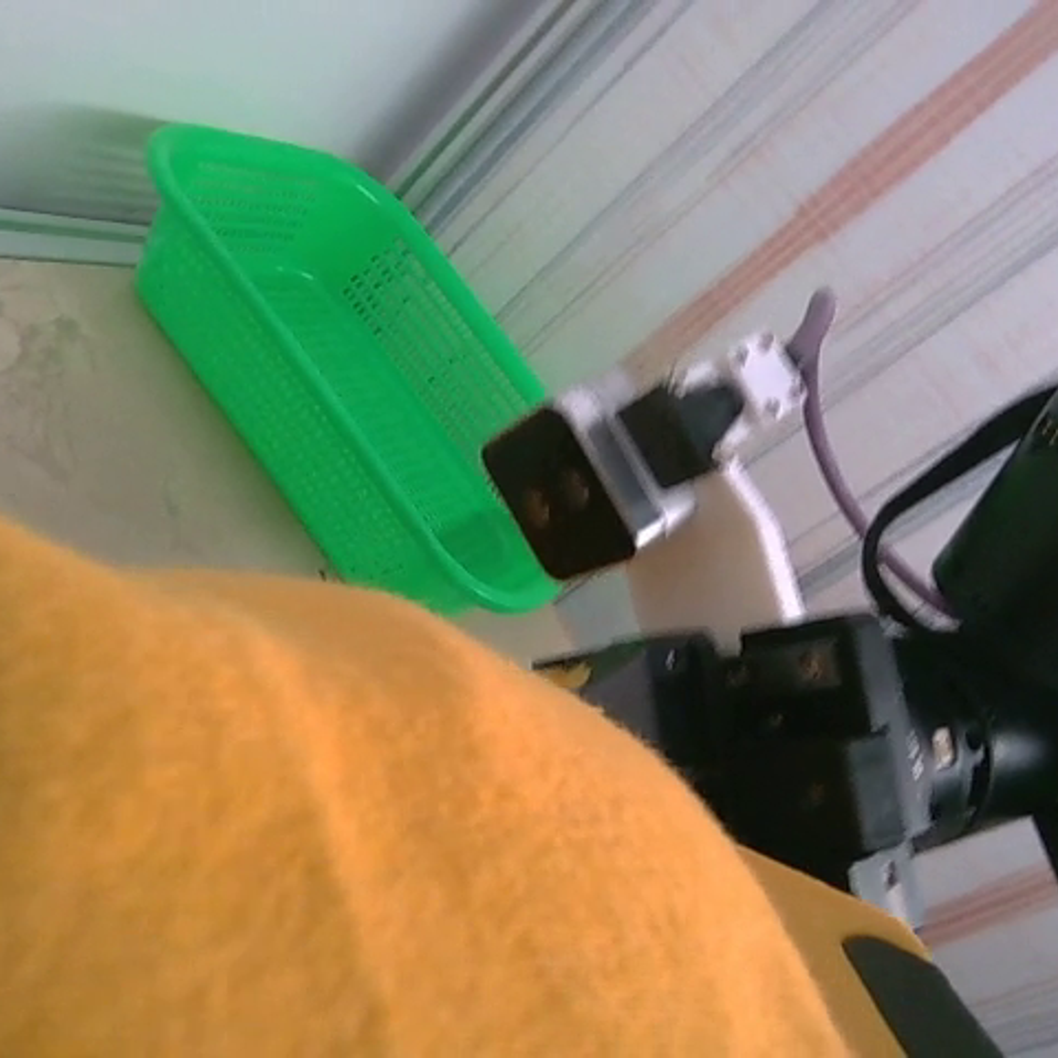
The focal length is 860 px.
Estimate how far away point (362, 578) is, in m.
0.534
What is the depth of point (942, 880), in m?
0.705
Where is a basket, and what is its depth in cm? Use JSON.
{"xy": [347, 331], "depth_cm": 71.7}
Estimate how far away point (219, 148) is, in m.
0.559
